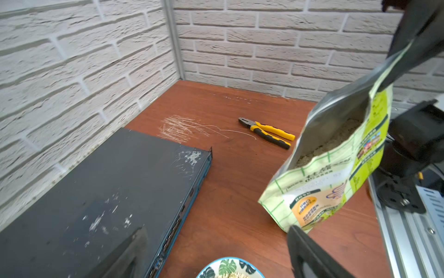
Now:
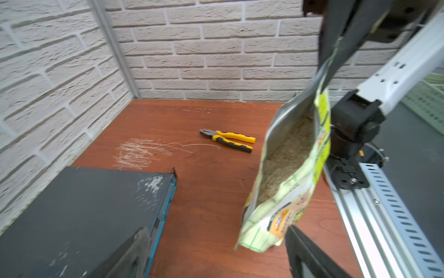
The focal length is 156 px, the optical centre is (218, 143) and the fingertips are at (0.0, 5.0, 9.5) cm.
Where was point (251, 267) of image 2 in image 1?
[273, 255]
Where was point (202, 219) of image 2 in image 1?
[231, 200]
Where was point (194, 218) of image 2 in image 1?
[224, 197]
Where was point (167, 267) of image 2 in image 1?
[195, 232]
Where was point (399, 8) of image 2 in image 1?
out of view
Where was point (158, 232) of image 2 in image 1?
[191, 200]
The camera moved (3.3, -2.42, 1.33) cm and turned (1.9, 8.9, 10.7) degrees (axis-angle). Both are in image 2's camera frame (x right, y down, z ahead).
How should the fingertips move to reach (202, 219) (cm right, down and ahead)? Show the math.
In image 1: (231, 200)
Lens distortion: small
Without the rotation = (231, 200) rotated by (-1.9, -8.9, -10.7) degrees = (218, 204)
Disparity in x = 218 - 202 = 16 px
Pixels from centre = 218 - 218 = 0 px
Depth = (focal length * move right - pixels from centre * move ahead) / disparity = (156 * 3.3 - 0 * 1.33) / 16 = (514.8 - 0) / 16 = 514.8 / 16 = 32.2 cm
Right of the camera ~ -3.4 cm
Down from the camera ~ 14.7 cm
Offset = (right, down, depth) - fingertips = (-3.4, 14.7, 32.2) - (0.0, 5.0, 9.5) = (-3.4, 9.7, 22.7) cm
Would the fingertips close on that exact spot? no
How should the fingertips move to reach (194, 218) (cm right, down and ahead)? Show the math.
In image 1: (224, 197)
Lens distortion: small
Without the rotation = (224, 197) rotated by (-1.9, -8.9, -10.7) degrees = (210, 203)
Disparity in x = 210 - 194 = 16 px
Pixels from centre = 210 - 218 = -8 px
Depth = (focal length * move right - pixels from centre * move ahead) / disparity = (156 * 3.3 - (-8) * 1.33) / 16 = (514.8 - (-10.64)) / 16 = 525.44 / 16 = 32.8 cm
Right of the camera ~ -5.1 cm
Down from the camera ~ 14.9 cm
Offset = (right, down, depth) - fingertips = (-5.1, 14.9, 32.8) - (0.0, 5.0, 9.5) = (-5.1, 9.9, 23.3) cm
Would the fingertips close on that exact spot? no
